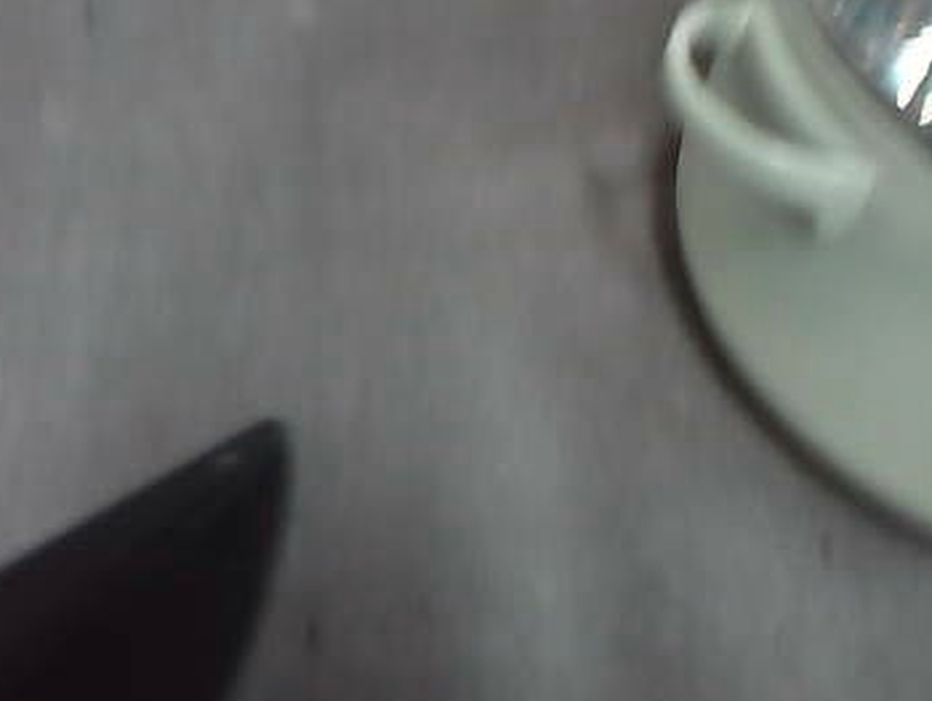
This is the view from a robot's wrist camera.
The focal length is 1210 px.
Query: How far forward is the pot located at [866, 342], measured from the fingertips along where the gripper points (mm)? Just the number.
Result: 167
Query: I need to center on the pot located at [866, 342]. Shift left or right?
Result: right
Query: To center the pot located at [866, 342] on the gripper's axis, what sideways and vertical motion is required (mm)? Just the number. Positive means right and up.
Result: (64, -71)
